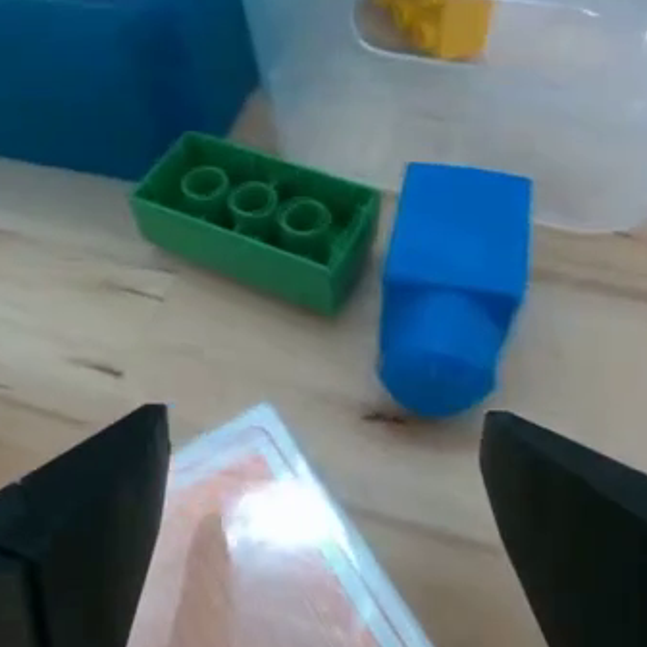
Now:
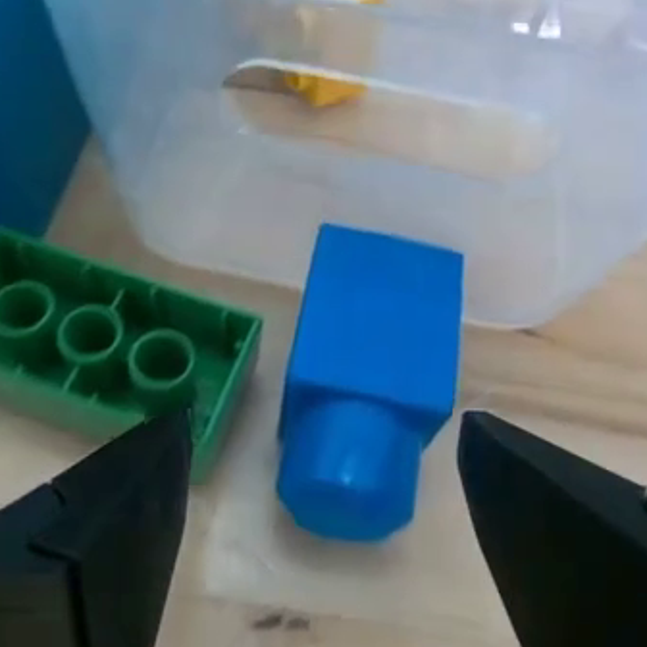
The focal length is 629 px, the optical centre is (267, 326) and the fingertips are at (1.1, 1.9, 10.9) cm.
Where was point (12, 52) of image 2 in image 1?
out of view
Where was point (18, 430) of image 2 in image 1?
[194, 279]
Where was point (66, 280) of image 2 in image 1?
[236, 166]
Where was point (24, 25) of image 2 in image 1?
out of view
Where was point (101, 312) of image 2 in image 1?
[261, 186]
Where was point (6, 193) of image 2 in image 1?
[199, 109]
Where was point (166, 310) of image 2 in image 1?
[308, 185]
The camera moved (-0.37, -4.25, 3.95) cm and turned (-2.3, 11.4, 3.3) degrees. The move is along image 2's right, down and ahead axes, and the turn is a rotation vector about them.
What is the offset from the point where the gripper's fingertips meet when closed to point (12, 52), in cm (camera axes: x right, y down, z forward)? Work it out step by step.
Match in image 1: out of view, so can't triangulate
Depth ≈ 12.2 cm
Right of the camera = (x - centre x) · depth / focal length = (12 - 267) · 12.2 / 629 = -4.9 cm
Down from the camera = (y - centre y) · depth / focal length = (52 - 326) · 12.2 / 629 = -5.3 cm
Offset = (right, down, depth) - fingertips = (-4.9, -5.3, 12.2) - (1.1, 1.9, 10.9) = (-6.0, -7.2, 1.3) cm
Between the fingers? no
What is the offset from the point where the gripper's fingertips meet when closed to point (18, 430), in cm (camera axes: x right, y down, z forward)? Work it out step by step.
Match in image 1: (194, 279)
Lens distortion: small
Corrected for the turn = (194, 279) rotated by (2.3, -11.4, -3.3) degrees = (58, 259)
Disparity in y = 259 - 430 = -171 px
Pixels from centre = 259 - 326 = -67 px
Depth = (focal length · move down - pixels from centre · move ahead) / disparity = (629 · (-4.25) - (-67) · 3.95) / (-171) = (-2673.25 - (-264.65)) / (-171) = -2408.6 / (-171) = 14.1 cm
Right of the camera = (x - centre x) · depth / focal length = (18 - 267) · 14.1 / 629 = -5.6 cm
Down from the camera = (y - centre y) · depth / focal length = (430 - 326) · 14.1 / 629 = 2.3 cm
Offset = (right, down, depth) - fingertips = (-5.6, 2.3, 14.1) - (1.1, 1.9, 10.9) = (-6.7, 0.4, 3.2) cm
Between the fingers? no
